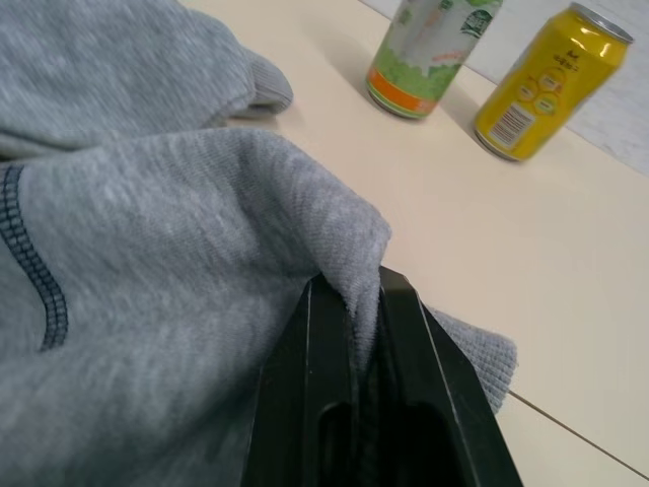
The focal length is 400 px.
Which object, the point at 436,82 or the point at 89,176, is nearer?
the point at 89,176

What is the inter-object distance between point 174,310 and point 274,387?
4.2cm

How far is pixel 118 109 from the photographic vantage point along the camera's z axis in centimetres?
14.7

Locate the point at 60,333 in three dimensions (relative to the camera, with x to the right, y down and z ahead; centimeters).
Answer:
(-5.9, 2.0, 8.9)

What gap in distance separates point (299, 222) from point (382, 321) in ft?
0.085

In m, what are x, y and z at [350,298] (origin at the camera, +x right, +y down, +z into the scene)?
(0.005, 0.010, 0.072)

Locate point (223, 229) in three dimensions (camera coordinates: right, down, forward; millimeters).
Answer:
(-23, -3, 97)

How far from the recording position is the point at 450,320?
89 millimetres

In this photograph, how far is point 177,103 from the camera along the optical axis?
15.4cm

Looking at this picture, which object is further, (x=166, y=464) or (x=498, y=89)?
(x=498, y=89)

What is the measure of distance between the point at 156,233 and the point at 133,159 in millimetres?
22

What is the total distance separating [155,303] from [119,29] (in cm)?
11.7

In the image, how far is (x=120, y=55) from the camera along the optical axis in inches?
5.91

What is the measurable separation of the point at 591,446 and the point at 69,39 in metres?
0.274

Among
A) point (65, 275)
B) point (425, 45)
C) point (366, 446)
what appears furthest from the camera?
point (425, 45)

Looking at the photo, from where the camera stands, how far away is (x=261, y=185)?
9.4 centimetres

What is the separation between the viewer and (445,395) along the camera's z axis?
61 millimetres

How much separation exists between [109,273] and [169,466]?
0.046 meters

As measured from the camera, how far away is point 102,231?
94 millimetres

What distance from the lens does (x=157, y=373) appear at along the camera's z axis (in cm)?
7.5

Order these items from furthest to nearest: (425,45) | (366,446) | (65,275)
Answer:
(425,45) > (65,275) > (366,446)

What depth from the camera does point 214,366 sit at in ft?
0.254

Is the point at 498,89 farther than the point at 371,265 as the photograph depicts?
Yes
